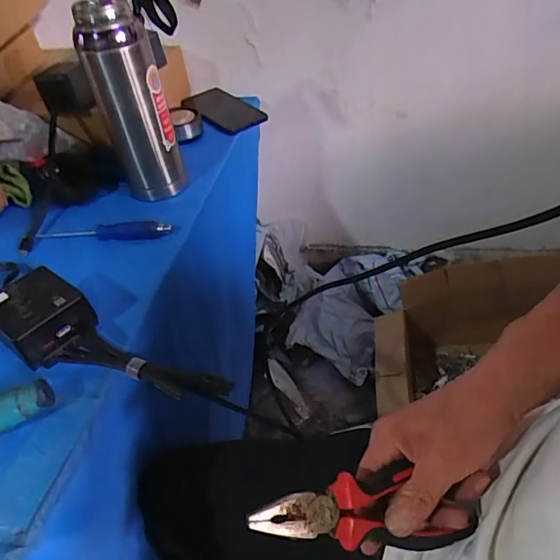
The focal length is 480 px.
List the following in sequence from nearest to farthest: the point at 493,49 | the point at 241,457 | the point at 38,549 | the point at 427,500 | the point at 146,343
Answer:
the point at 427,500
the point at 38,549
the point at 146,343
the point at 241,457
the point at 493,49

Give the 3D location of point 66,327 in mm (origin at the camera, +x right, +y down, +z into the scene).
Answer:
(-201, 47, 465)

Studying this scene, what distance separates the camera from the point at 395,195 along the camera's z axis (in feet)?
3.427

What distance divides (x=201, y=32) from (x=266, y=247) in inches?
15.59

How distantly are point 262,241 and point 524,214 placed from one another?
1.791 ft

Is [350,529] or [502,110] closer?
[350,529]

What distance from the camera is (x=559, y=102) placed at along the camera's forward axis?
0.815 meters

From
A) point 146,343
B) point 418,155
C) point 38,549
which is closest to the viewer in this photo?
point 38,549

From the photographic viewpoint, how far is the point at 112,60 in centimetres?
55.5

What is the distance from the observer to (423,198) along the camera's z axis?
3.443 ft

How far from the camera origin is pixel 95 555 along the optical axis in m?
0.422

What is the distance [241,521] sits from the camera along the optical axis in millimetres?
541

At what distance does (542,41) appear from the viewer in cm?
75.3

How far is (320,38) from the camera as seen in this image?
0.822 meters

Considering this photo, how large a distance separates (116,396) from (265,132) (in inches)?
23.04

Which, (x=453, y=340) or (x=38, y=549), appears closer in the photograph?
(x=38, y=549)

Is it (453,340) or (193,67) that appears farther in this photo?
(453,340)

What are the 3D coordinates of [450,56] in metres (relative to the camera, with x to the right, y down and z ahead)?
(0.279, -0.360, 0.793)

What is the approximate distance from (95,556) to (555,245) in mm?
968

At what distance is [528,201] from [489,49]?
334 millimetres

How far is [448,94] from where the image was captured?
814 mm

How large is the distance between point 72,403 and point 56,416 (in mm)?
16

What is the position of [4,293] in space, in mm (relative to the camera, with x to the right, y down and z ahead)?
(-261, 14, 475)
